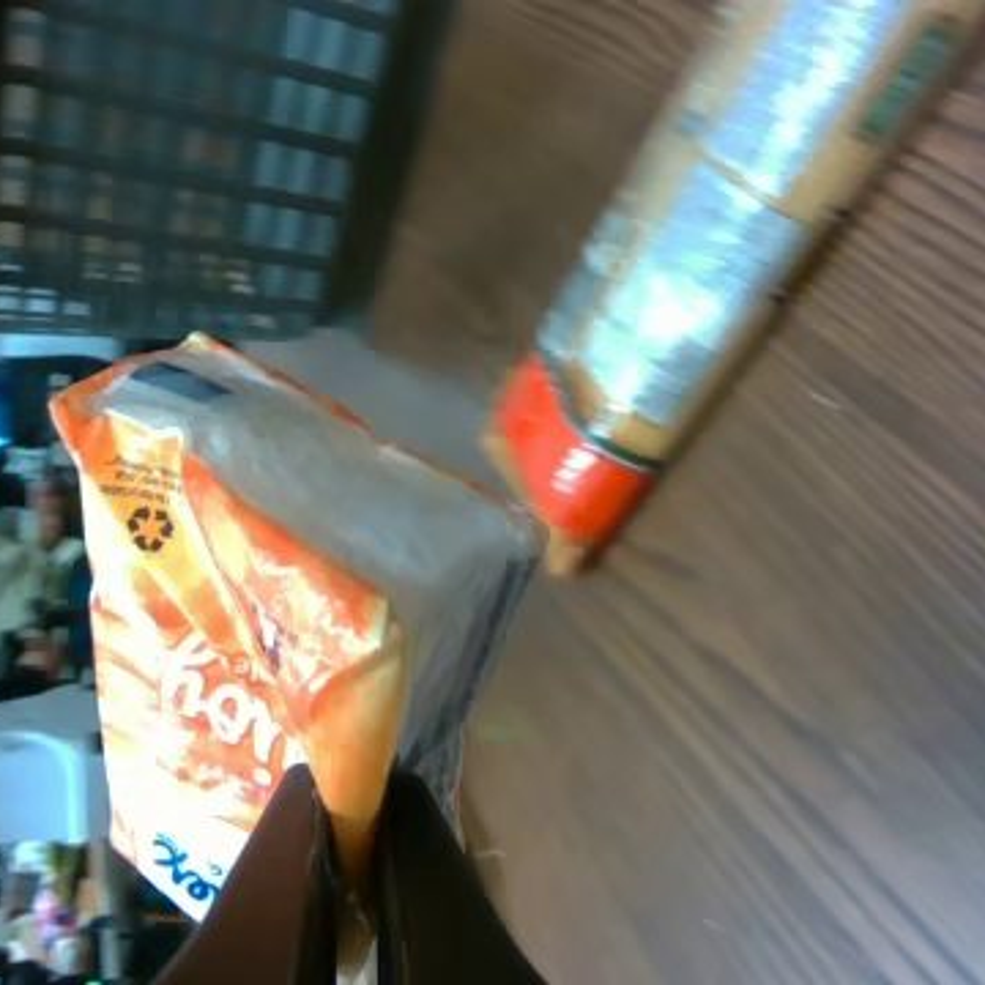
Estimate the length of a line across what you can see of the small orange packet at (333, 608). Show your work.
True size ≈ 5.4 cm
Edge pixels: (97, 641), (523, 583)
Size in the image = sqrt((523 - 97)^2 + (641 - 583)^2) = 430 px
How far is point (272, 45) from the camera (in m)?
0.50
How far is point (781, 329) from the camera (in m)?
0.29
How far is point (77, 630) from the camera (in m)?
1.93
